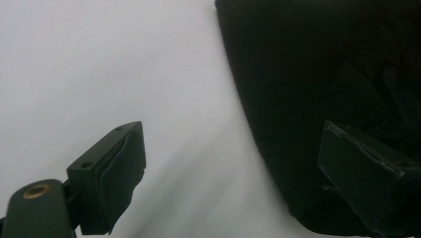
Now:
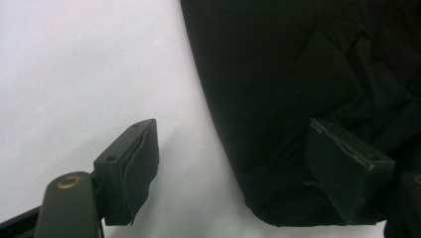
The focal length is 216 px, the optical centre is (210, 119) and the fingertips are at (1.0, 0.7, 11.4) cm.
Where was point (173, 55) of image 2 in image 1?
[216, 81]
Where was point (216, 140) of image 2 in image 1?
[258, 156]
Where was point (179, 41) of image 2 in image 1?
[221, 69]
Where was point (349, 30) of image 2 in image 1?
[374, 59]
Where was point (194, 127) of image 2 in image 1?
[233, 145]
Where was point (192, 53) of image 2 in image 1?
[233, 80]
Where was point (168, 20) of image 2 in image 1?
[211, 50]
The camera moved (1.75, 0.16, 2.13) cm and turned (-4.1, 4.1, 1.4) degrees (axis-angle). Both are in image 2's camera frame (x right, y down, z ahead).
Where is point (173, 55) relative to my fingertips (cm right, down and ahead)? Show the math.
Same point in image 1: (216, 81)
Lens distortion: small
Without the rotation = (216, 81) rotated by (4.1, -4.1, -1.4) degrees = (199, 65)
Parallax in x = 199 − 173 = 26 px
Pixels from centre = 199 − 210 = -11 px
Depth = (focal length × move right − pixels from centre × move ahead) ÷ parallax = (216 × 1.75 − (-11) × 2.13) ÷ 26 = (378 − (-23.43)) ÷ 26 = 401.43 ÷ 26 = 15.4 cm
Right of the camera = (x − centre x) × depth ÷ focal length = (173 − 210) × 15.4 ÷ 216 = -2.6 cm
Down from the camera = (y − centre y) × depth ÷ focal length = (55 − 119) × 15.4 ÷ 216 = -4.6 cm
Offset = (right, down, depth) − fingertips = (-2.6, -4.6, 15.4) − (1.0, 0.7, 11.4) = (-3.6, -5.3, 4.0) cm
Between the fingers? no
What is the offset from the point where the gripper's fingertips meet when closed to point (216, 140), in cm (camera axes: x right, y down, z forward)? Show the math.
Same point in image 1: (258, 156)
Lens distortion: small
Without the rotation = (258, 156) rotated by (4.1, -4.1, -1.4) degrees = (242, 139)
Parallax in x = 242 − 216 = 26 px
Pixels from centre = 242 − 210 = 32 px
Depth = (focal length × move right − pixels from centre × move ahead) ÷ parallax = (216 × 1.75 − 32 × 2.13) ÷ 26 = (378 − 68.16) ÷ 26 = 309.84 ÷ 26 = 11.9 cm
Right of the camera = (x − centre x) × depth ÷ focal length = (216 − 210) × 11.9 ÷ 216 = 0.3 cm
Down from the camera = (y − centre y) × depth ÷ focal length = (140 − 119) × 11.9 ÷ 216 = 1.2 cm
Offset = (right, down, depth) − fingertips = (0.3, 1.2, 11.9) − (1.0, 0.7, 11.4) = (-0.7, 0.5, 0.5) cm
Between the fingers? yes
